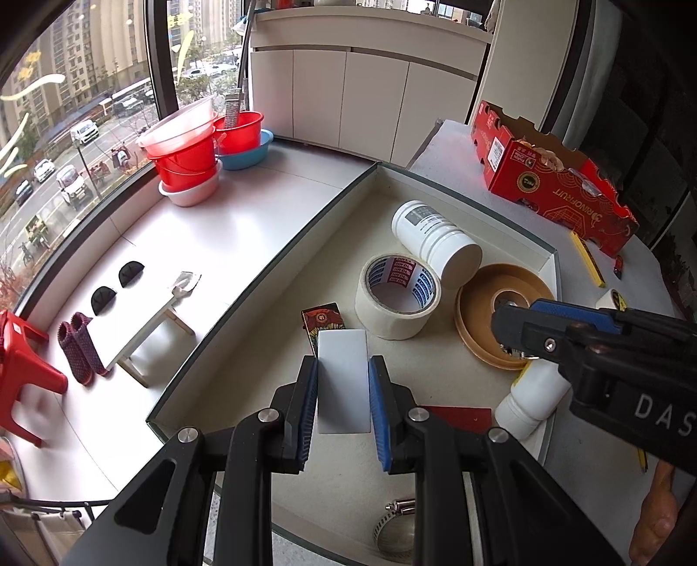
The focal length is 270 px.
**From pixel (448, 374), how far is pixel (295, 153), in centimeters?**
Somewhere around 147.9 cm.

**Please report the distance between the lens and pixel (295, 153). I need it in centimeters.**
132.4 cm.

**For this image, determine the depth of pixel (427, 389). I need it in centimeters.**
Estimated at 15.5 cm.

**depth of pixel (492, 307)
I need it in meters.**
Close to 0.164 m.

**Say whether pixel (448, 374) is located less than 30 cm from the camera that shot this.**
yes

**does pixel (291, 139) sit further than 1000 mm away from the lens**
yes

